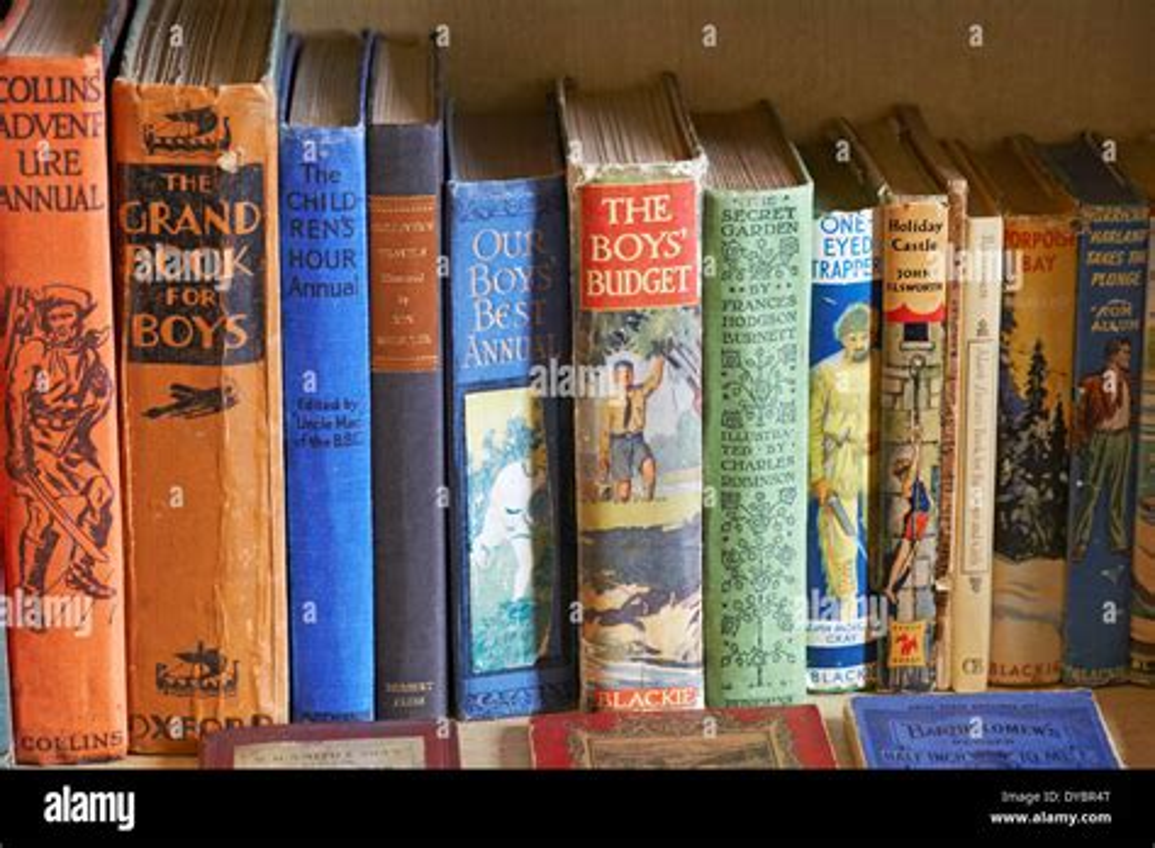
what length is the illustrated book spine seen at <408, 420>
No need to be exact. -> 0.2 meters
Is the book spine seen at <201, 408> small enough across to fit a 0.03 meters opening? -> No
